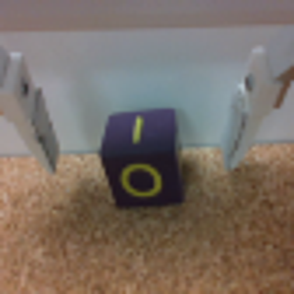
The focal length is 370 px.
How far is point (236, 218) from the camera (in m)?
0.170
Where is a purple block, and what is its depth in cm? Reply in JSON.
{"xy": [141, 155], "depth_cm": 16.3}
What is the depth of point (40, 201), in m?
0.197
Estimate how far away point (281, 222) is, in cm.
16.4
